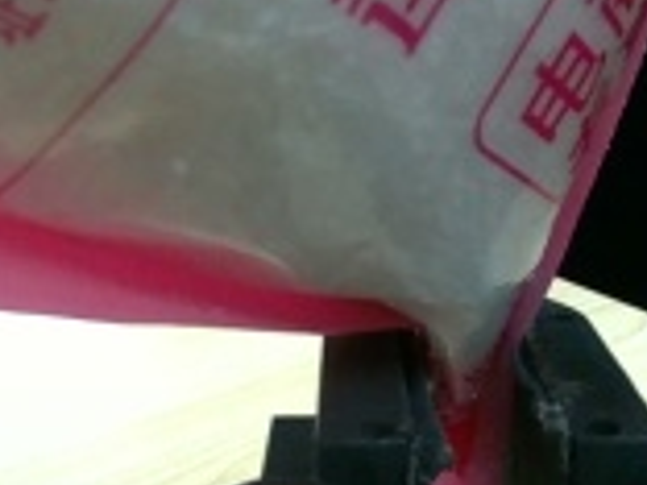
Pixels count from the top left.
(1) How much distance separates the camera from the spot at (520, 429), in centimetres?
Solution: 8.9
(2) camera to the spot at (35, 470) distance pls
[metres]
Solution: 0.242
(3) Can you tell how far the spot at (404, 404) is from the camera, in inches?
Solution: 3.3
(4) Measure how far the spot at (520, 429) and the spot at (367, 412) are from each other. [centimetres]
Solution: 1.8
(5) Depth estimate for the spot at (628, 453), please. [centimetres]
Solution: 7.4
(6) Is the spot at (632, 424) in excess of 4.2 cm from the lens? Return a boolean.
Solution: True
